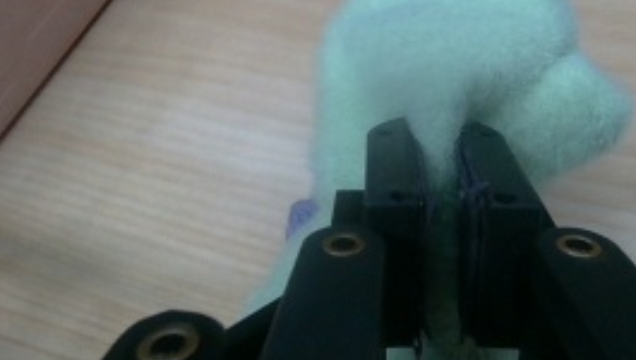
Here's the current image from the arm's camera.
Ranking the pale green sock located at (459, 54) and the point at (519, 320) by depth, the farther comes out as the pale green sock located at (459, 54).
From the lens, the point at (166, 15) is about 24.7 cm away.
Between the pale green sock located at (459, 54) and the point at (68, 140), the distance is 17.8 cm.
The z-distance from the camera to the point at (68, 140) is 22.4 cm.
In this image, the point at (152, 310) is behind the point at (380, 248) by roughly 10.8 cm.
